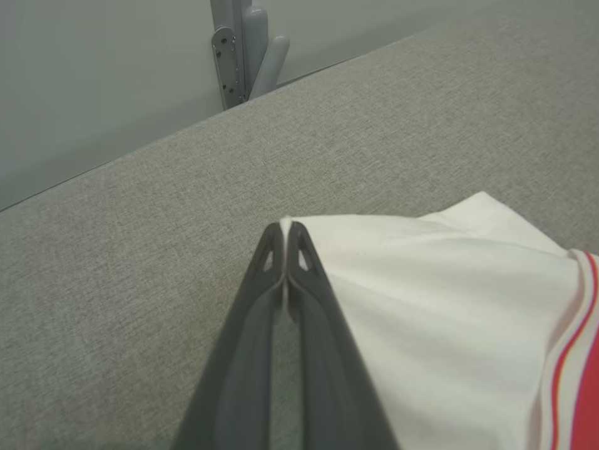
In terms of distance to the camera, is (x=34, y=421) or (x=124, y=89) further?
(x=124, y=89)

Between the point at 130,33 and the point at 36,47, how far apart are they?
0.336ft

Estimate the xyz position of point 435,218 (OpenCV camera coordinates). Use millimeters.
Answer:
(75, -4, 174)

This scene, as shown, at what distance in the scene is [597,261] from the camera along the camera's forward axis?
16.8 cm

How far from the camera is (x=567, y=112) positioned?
0.23m

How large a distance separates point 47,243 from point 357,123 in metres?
0.20

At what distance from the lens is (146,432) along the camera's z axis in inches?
4.60

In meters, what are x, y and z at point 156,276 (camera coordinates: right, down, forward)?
(-0.070, 0.025, 0.145)

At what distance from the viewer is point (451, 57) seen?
25.1 cm

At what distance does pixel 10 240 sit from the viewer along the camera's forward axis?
0.15 meters

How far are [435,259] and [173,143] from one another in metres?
0.17

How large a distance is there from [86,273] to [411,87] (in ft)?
0.79

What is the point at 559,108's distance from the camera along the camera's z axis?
227 millimetres

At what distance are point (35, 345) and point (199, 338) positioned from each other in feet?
0.24

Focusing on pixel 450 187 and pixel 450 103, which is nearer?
pixel 450 187

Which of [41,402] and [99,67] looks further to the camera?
[99,67]

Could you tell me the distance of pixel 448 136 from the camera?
20.4cm

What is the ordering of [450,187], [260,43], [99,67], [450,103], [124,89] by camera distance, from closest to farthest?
[450,187] → [450,103] → [99,67] → [124,89] → [260,43]

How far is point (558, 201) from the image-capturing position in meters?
0.19

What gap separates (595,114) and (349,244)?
225mm

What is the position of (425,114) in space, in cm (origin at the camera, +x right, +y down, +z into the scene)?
(8.6, -7.6, 21.3)

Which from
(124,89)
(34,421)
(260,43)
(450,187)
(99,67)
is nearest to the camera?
(34,421)

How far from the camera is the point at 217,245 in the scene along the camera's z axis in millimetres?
155
